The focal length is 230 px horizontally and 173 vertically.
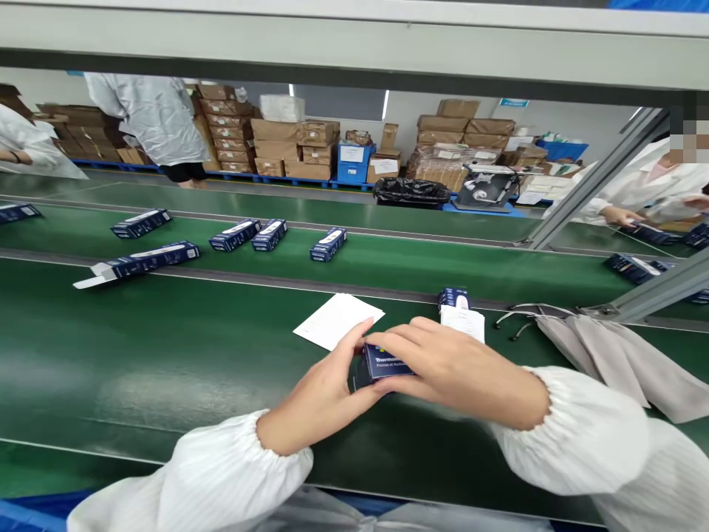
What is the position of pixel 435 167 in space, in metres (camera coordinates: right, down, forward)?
(1.105, -1.772, 3.168)

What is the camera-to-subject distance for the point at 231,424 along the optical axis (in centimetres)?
21.2

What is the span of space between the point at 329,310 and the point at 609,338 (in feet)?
1.625

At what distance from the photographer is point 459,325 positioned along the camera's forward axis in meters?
0.397

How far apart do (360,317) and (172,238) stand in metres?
0.662

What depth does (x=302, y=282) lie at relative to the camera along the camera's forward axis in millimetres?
540

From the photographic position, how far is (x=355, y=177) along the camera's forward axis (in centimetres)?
328.2

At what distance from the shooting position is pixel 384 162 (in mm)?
3203

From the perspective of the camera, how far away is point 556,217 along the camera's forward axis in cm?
68.5

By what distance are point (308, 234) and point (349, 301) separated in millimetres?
364

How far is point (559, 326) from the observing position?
0.427 metres

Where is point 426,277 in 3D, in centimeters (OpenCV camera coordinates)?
(20.1, 4.2, 64.9)

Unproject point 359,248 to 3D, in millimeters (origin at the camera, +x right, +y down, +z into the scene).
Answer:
(13, -67, 675)

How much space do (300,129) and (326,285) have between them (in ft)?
10.787

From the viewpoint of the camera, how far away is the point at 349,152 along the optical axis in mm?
3077

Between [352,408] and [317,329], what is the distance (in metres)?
0.233

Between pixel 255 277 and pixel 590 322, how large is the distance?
2.225 ft

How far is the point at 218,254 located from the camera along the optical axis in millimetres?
639
